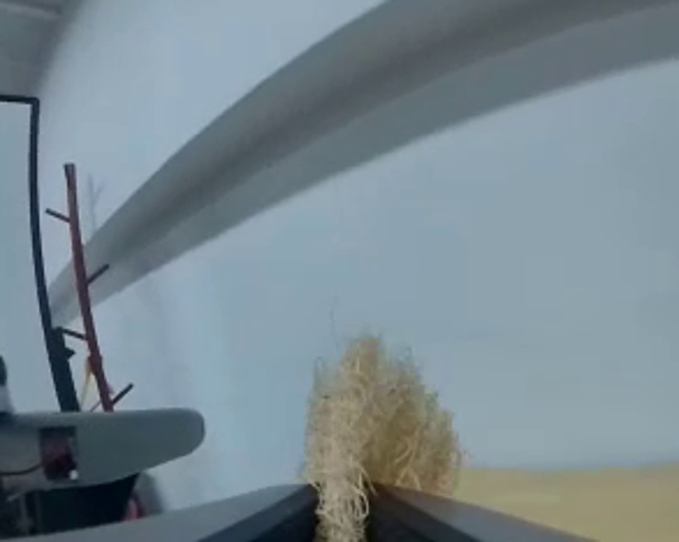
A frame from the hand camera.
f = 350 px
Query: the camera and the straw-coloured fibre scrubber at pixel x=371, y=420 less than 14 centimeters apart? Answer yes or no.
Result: Yes
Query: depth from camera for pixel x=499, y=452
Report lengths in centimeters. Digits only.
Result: 49.2
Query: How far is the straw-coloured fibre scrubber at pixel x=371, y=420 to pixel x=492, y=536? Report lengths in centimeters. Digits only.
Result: 5.0
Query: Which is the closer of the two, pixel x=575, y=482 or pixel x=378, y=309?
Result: pixel x=575, y=482
